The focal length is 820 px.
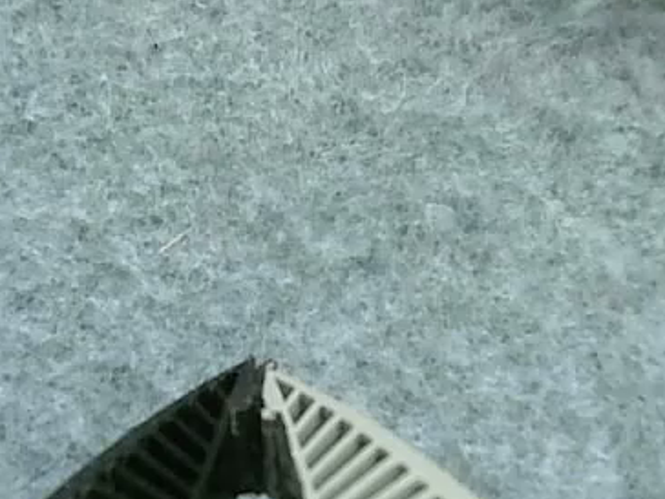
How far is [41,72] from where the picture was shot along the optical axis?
0.145 metres

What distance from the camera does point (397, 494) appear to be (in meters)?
0.093

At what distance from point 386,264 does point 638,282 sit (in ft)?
0.135

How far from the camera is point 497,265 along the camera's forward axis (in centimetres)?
13.8

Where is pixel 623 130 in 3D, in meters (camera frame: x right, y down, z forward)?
(0.049, -0.020, 0.140)

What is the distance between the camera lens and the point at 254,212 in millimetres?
140

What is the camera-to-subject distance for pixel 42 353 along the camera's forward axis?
0.455ft

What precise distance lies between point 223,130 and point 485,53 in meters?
0.047

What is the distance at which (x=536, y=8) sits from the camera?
0.143m

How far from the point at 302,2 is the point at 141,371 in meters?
0.069

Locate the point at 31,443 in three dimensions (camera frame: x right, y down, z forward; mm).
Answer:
(-51, 33, 137)

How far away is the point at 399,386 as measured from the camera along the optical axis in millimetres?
136

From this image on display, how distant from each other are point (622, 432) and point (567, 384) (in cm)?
1.1

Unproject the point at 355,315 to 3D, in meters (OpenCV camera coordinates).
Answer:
(0.004, 0.011, 0.138)

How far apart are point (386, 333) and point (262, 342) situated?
0.82 inches

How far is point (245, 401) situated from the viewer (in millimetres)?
116

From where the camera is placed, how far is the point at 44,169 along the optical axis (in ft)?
0.467

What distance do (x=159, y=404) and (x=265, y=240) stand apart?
3.3 cm
